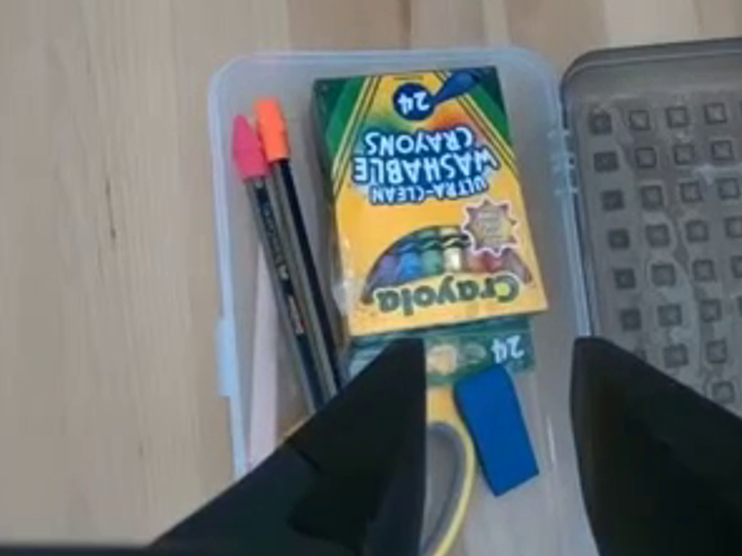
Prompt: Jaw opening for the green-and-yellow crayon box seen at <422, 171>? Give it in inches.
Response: roughly 3 in

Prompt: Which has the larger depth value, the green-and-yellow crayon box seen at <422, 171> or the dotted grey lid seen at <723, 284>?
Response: the dotted grey lid

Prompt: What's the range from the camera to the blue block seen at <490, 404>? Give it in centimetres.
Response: roughly 31 cm

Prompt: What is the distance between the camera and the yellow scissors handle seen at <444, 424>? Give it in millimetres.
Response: roughly 306 mm

